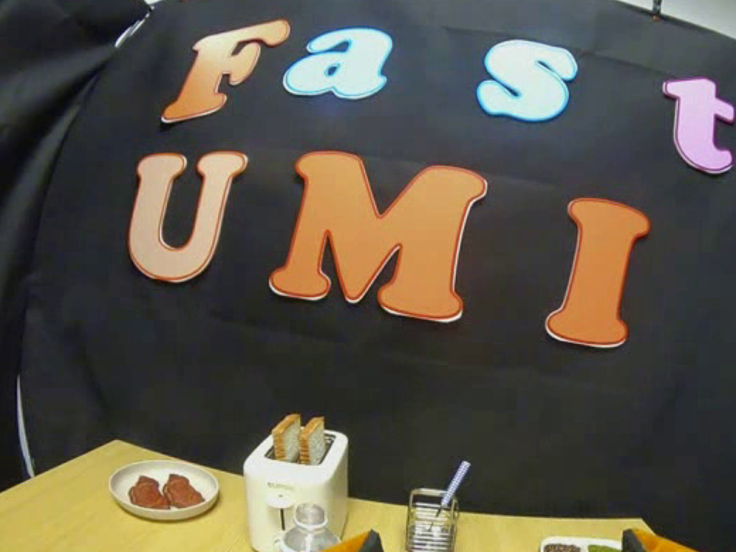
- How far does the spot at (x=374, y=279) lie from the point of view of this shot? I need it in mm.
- Looks like 772 mm.
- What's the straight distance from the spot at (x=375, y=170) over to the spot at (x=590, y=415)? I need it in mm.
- Straight line: 613 mm.
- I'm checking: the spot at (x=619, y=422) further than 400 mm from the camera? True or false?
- true
